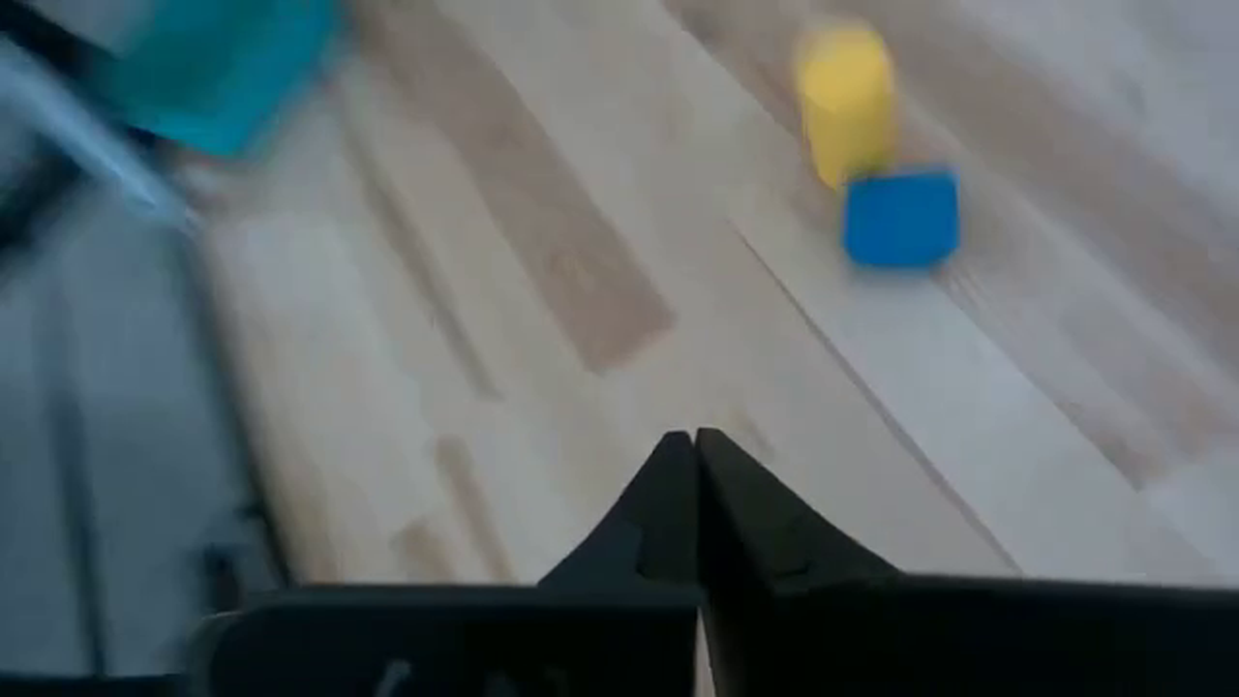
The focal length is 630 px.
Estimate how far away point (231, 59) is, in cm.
45.0
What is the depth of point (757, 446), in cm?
24.8
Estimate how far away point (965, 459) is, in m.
0.219
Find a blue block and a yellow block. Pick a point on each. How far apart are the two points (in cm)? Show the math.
Blue block: pixel (901, 210), depth ≈ 22.7 cm
Yellow block: pixel (845, 68), depth ≈ 20.7 cm
Offset across the image ≈ 5.0 cm
Depth offset = 22.7 - 20.7 = 2.0 cm
Straight-line distance = √(offset across the image² + depth offset²) = √(5.0² + 2.0²) = 5.4 cm
